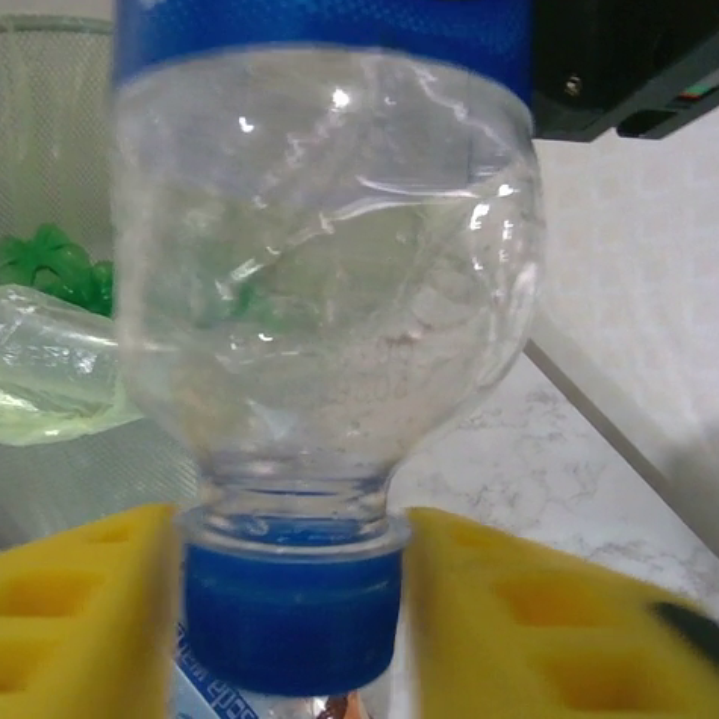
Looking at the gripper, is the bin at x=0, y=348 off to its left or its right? left
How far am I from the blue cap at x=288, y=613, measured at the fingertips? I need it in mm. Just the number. 27
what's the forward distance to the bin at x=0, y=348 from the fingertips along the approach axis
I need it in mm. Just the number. 95
